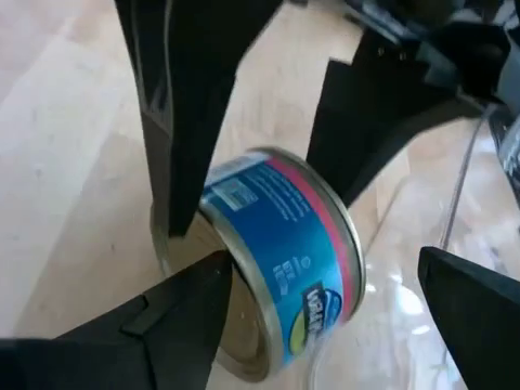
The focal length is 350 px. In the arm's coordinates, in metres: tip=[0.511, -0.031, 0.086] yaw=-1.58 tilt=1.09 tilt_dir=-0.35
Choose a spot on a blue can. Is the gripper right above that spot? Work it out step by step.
Blue can: pixel (274, 211)
Spot straight below the gripper: (321, 262)
Offset right in the picture: about -0.018 m
Offset up in the picture: about 0.012 m
Picture right, in the arm's axes = (cos(yaw), sin(yaw)) = (cos(-1.58), sin(-1.58)) = (-0.009, -1.000)
Picture up, in the arm's axes = (-sin(yaw), cos(yaw)) = (1.000, -0.009)
Move = offset right * picture right + offset up * picture up = -0.018 * (-0.009, -1.000) + 0.012 * (1.000, -0.009) = (0.012, 0.018) m
Target = tip + move = (0.511, -0.031) + (0.012, 0.018) = (0.523, -0.013) m
Length of the move = sqrt(0.012^2 + 0.018^2) = 0.022 m
Lined up (within 0.02 m)? 0.022 >= 0.02, so no
